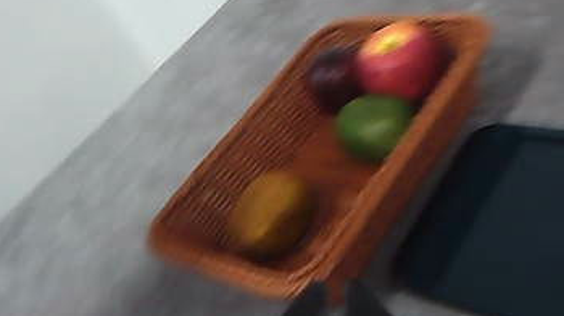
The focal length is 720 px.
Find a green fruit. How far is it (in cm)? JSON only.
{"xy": [374, 120], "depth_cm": 56.0}
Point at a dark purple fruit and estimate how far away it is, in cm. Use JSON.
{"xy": [331, 79], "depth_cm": 61.5}
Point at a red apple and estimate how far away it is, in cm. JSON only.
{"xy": [400, 60], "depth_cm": 57.6}
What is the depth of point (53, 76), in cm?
150.5
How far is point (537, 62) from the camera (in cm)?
61.7
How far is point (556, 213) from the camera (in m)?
0.484
